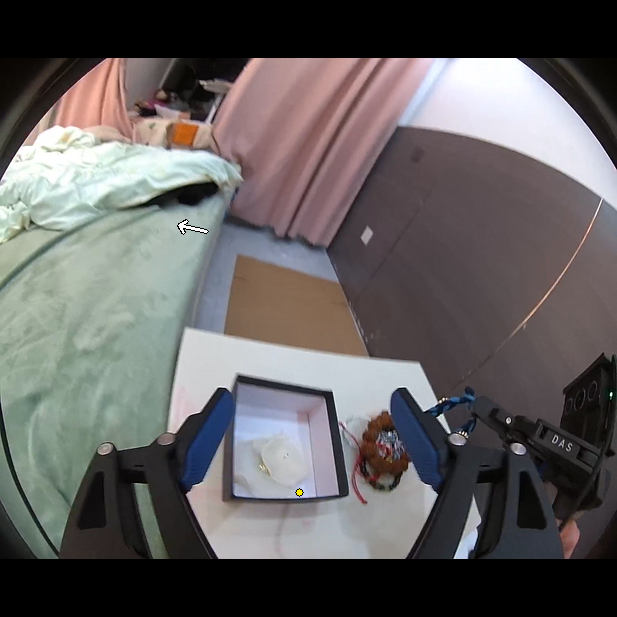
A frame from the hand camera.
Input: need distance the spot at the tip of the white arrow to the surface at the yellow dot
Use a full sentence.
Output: The spot at the tip of the white arrow and the surface at the yellow dot sit about 56.2 centimeters from each other.
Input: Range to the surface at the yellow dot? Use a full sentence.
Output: The distance between the lens and the surface at the yellow dot is 20.3 centimeters.
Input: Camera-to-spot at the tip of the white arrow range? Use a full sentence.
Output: The spot at the tip of the white arrow lies at roughly 45.7 centimeters from the camera.
